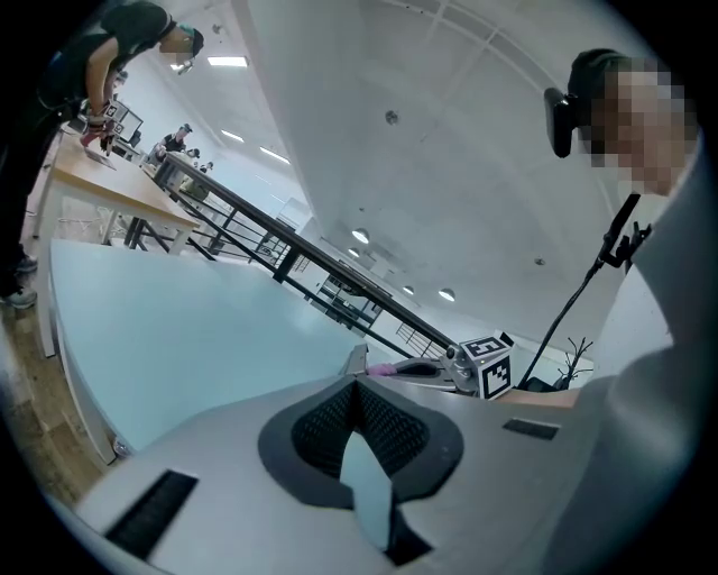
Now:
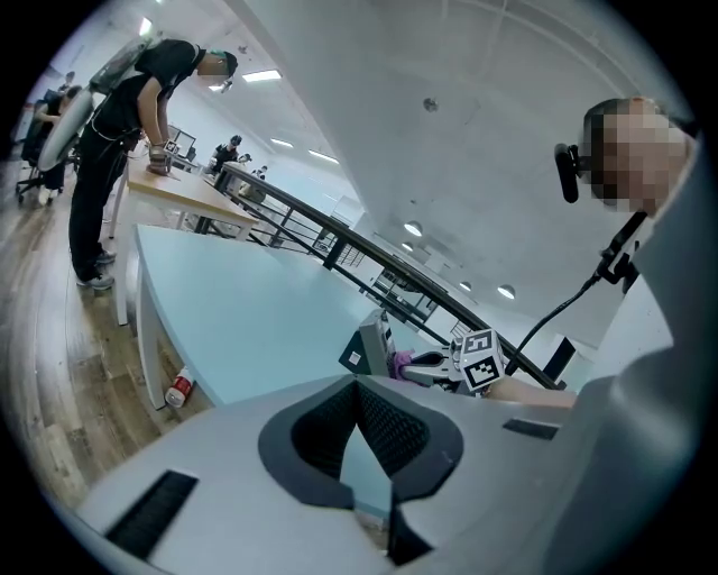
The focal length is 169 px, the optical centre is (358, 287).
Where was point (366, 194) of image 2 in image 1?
[315, 199]
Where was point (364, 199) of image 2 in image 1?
[313, 203]
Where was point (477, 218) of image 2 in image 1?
[421, 228]
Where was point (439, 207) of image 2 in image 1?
[386, 216]
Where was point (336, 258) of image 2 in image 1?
[287, 270]
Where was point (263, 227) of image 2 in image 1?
[202, 228]
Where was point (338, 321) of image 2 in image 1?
[305, 354]
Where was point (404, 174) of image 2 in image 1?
[355, 182]
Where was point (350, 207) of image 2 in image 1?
[298, 210]
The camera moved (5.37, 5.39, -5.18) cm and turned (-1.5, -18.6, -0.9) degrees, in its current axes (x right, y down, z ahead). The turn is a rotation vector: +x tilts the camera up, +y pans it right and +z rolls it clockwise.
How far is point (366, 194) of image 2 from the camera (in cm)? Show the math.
In image 1: (315, 199)
Lens distortion: too large to triangulate
Estimated depth ≈ 411.9 cm
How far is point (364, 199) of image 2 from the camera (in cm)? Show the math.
In image 1: (313, 203)
Lens distortion: small
Without the rotation = (313, 203) rotated by (1.5, 18.6, 0.9) degrees = (370, 200)
Shift in x = 370 - 364 = 6 px, too small to triangulate
Estimated depth ≈ 429.5 cm
